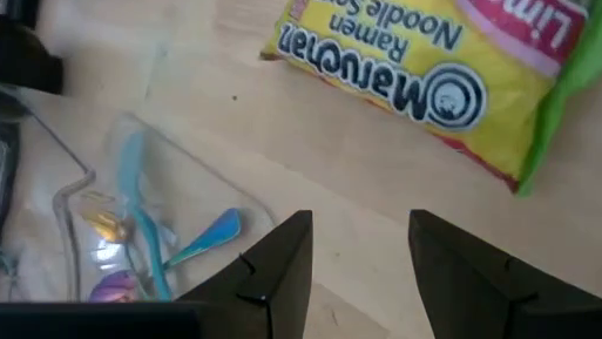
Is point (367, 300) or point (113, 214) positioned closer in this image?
point (367, 300)

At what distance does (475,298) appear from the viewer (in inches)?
2.65

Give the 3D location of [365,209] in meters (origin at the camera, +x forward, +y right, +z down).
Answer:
(0.177, 0.031, 0.019)

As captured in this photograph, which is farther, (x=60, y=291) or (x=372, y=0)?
(x=60, y=291)

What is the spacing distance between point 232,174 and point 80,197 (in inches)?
9.37

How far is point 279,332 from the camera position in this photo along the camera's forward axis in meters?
0.065

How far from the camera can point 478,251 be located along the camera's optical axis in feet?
0.244

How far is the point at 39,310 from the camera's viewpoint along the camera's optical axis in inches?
1.43

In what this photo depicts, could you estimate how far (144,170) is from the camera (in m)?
0.312

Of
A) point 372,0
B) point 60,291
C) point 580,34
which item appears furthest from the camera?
point 60,291

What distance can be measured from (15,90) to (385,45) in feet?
1.335

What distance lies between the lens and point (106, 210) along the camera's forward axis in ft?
1.167

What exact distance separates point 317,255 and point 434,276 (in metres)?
0.114

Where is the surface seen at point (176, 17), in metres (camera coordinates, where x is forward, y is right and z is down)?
(0.289, -0.094, -0.116)

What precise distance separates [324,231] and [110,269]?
24.2 cm

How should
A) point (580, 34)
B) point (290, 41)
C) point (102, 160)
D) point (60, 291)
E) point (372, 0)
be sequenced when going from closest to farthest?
1. point (580, 34)
2. point (372, 0)
3. point (290, 41)
4. point (102, 160)
5. point (60, 291)

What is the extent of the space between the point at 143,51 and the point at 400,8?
257mm

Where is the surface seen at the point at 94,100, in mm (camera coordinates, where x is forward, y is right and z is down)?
(381, -203, -68)

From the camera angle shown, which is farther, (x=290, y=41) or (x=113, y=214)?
(x=113, y=214)

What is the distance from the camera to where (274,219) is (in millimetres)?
216

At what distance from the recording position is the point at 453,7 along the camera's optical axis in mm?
117

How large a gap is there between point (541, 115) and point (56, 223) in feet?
1.568

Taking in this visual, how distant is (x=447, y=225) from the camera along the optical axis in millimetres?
90
